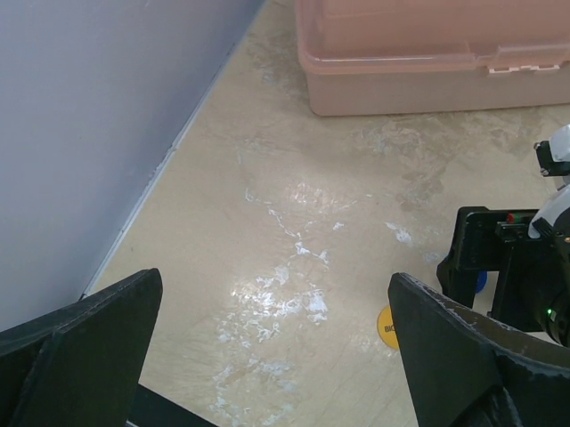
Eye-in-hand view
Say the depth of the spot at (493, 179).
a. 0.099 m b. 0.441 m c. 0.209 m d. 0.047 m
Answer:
b
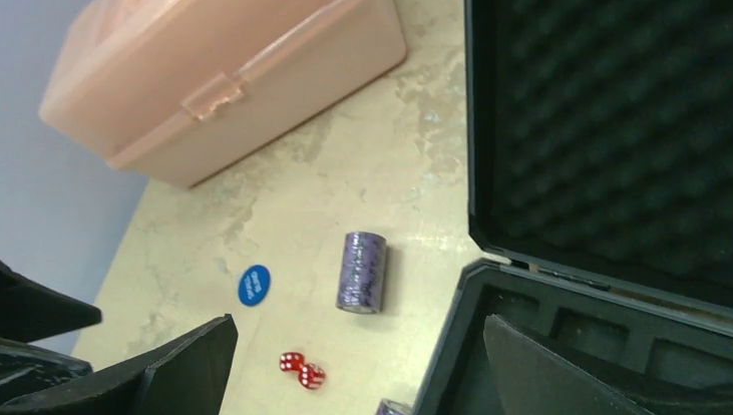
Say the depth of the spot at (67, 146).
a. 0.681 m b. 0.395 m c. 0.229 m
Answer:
a
